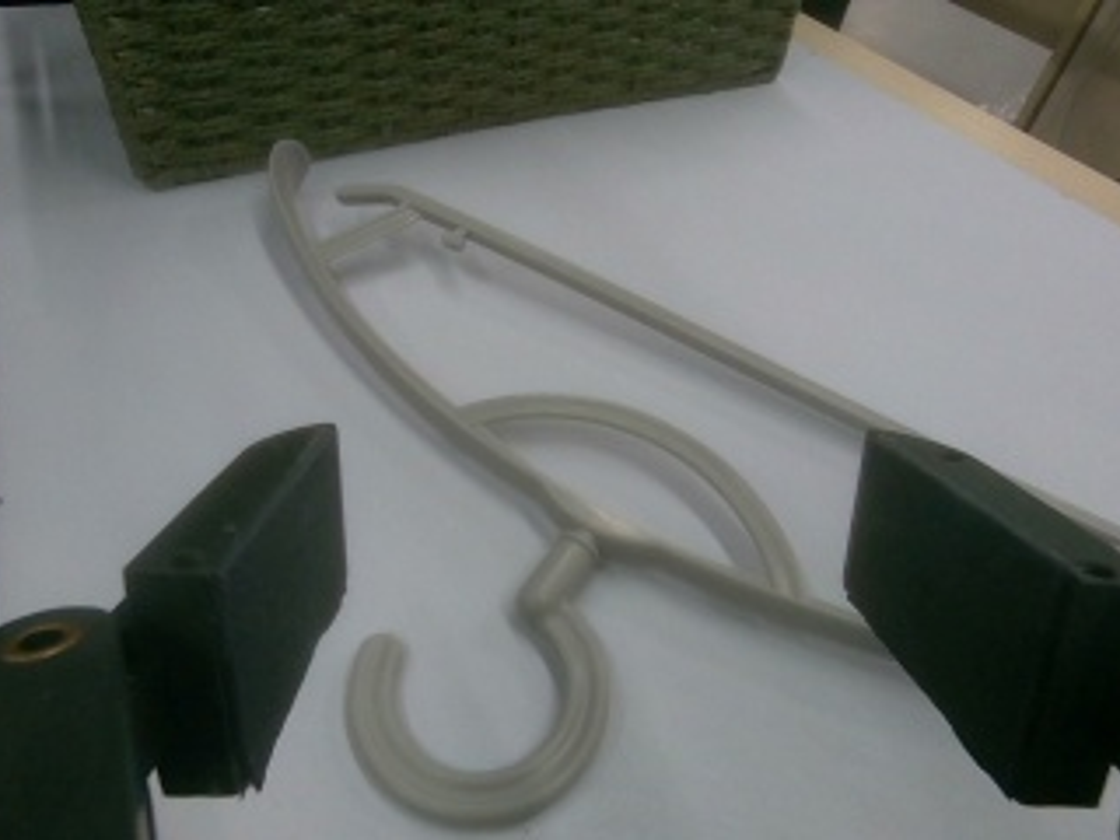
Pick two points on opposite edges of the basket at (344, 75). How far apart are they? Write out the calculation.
Actual span: about 30.4 cm
Edge pixels: (110, 92), (687, 92)
Span in pixels = 687 - 110 = 577 px
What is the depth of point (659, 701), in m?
0.195
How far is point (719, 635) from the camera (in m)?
0.209
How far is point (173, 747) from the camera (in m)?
0.069
